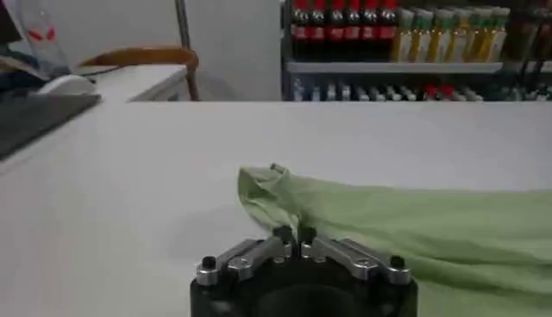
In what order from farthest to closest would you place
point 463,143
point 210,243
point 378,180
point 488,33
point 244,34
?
point 244,34, point 488,33, point 463,143, point 378,180, point 210,243

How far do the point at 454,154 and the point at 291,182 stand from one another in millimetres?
228

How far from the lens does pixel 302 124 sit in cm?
47.0

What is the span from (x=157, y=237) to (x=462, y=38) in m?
1.370

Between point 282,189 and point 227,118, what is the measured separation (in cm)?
24.9

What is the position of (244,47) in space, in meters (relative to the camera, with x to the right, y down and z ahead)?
(-0.199, -0.705, 1.749)

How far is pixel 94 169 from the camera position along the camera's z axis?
0.359m

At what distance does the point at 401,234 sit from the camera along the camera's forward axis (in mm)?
246

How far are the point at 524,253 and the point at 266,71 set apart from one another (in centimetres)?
173.0

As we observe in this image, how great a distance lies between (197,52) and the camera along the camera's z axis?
1.794m

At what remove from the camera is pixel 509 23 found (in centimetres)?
114.2

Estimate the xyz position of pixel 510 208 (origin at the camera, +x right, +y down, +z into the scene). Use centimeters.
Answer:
(22.9, 4.5, 27.7)

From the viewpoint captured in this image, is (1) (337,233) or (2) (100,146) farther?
(2) (100,146)

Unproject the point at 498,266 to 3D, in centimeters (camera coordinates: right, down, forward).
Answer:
(17.1, 8.1, 21.8)

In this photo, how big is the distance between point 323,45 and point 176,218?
1130 mm

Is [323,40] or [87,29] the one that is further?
[87,29]

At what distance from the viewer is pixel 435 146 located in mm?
397

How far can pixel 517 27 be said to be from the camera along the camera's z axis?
1.112 meters

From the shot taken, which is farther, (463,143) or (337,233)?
(463,143)

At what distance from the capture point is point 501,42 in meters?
1.156

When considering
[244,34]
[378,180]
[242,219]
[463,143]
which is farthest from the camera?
[244,34]

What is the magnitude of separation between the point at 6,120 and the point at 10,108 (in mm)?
68

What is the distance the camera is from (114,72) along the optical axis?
0.856m
